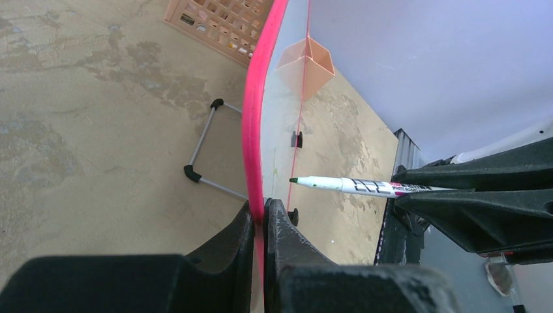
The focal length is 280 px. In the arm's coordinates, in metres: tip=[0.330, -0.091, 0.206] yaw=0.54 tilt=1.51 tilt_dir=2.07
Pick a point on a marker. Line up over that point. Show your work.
Marker: at (356, 186)
Spot straight below the gripper: (157, 285)
Gap right in the image ~ 0.061 m
Gap up in the image ~ 0.028 m
Image right, in the arm's axes = (cos(yaw), sin(yaw)) = (cos(0.54), sin(0.54)) = (0.858, 0.514)
Image up, in the arm's axes = (-sin(yaw), cos(yaw)) = (-0.514, 0.858)
Move = gap right * image right + gap up * image up = 0.061 * (0.858, 0.514) + 0.028 * (-0.514, 0.858) = (0.038, 0.055) m
Target = tip + move = (0.330, -0.091) + (0.038, 0.055) = (0.368, -0.036) m
Distance to move = sqrt(0.038**2 + 0.055**2) = 0.067 m
Lined up to begin with (within 0.02 m)? 0.067 >= 0.02, so no
